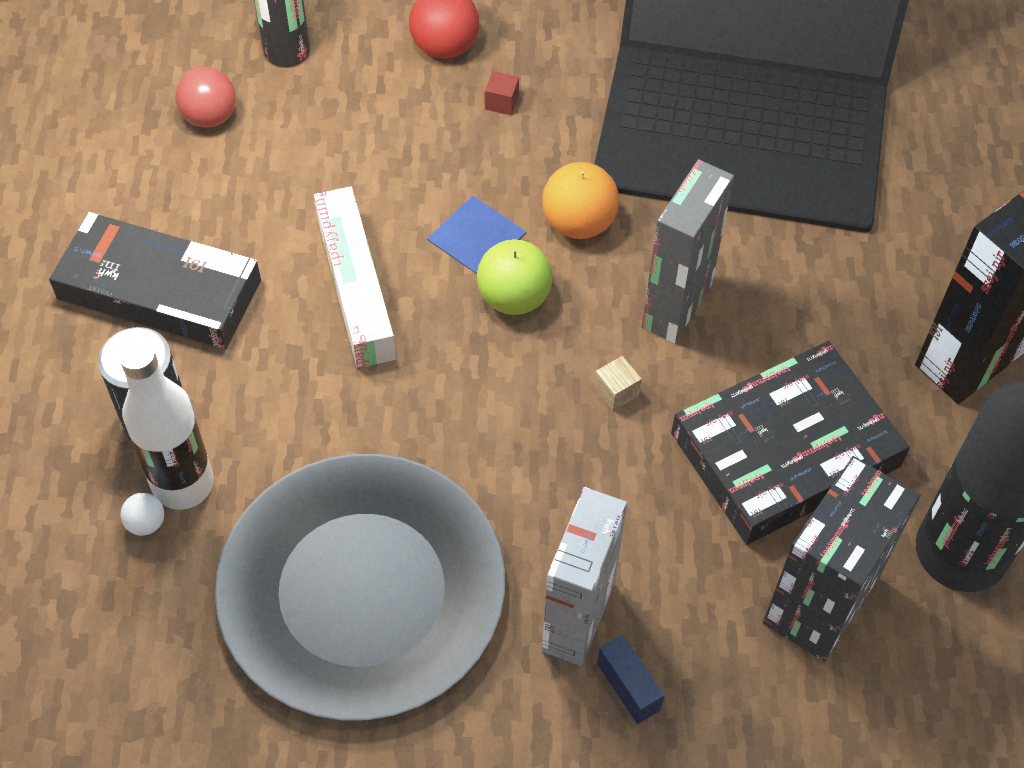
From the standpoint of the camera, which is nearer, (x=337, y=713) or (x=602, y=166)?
(x=337, y=713)

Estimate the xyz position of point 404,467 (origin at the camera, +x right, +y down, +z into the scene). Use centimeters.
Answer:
(-10.2, 8.0, 152.4)

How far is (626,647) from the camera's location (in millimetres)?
1410

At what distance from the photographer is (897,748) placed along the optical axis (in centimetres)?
140.6

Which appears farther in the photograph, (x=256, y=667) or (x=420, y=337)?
(x=420, y=337)

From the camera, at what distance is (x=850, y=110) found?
1767mm

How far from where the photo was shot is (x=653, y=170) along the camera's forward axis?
67.74 inches

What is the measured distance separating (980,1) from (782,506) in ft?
2.442

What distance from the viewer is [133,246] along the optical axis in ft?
5.351

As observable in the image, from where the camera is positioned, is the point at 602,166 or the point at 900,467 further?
the point at 602,166

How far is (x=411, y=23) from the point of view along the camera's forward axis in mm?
1779

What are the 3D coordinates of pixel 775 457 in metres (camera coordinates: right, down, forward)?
(0.249, 0.069, 1.509)

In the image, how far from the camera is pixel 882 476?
1.353 metres

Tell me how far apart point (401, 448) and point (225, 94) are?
1.494 ft

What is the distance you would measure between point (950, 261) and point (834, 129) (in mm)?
199

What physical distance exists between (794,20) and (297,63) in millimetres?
556

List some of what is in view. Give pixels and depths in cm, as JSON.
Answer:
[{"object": "block", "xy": [630, 679], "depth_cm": 139.5}, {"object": "cube", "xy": [617, 383], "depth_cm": 155.9}]

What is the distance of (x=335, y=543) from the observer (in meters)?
1.498
